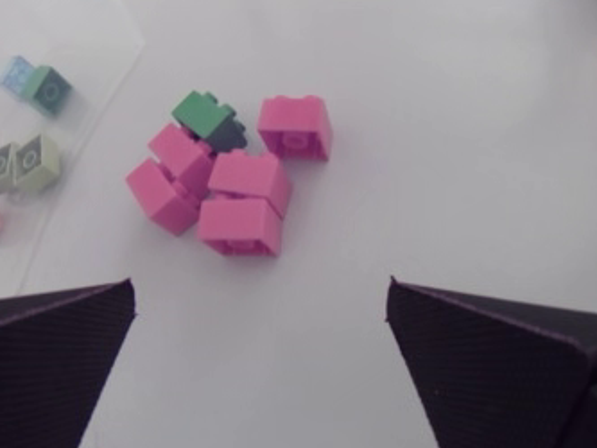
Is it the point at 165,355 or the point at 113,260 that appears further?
the point at 113,260

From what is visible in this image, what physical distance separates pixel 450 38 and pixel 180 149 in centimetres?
17.7

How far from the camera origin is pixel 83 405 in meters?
0.07

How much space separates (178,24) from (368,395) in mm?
287

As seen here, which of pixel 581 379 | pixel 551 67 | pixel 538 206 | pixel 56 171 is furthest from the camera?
pixel 56 171

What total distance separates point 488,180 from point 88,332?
18.8 cm

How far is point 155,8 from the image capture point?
0.976 ft

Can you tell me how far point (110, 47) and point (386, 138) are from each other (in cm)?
24.3

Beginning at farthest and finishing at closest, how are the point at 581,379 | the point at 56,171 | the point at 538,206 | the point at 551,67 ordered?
the point at 56,171, the point at 551,67, the point at 538,206, the point at 581,379

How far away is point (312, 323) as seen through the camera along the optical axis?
0.19 meters

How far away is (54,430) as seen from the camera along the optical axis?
60 millimetres

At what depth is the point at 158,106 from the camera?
255mm

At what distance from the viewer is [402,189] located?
0.20 meters

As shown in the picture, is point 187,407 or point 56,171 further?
point 56,171

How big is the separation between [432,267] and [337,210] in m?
0.06

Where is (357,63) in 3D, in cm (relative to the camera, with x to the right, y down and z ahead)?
(3.7, -9.6, 23.1)

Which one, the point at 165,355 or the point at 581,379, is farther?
the point at 165,355

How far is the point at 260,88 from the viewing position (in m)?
0.24

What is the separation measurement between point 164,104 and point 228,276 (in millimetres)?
130

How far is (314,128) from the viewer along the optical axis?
7.42 inches

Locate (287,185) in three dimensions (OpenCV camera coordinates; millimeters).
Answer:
(-5, -19, 205)

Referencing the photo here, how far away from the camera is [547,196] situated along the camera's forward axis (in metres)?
0.18

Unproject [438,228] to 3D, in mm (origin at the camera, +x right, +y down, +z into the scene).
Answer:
(68, 3, 191)
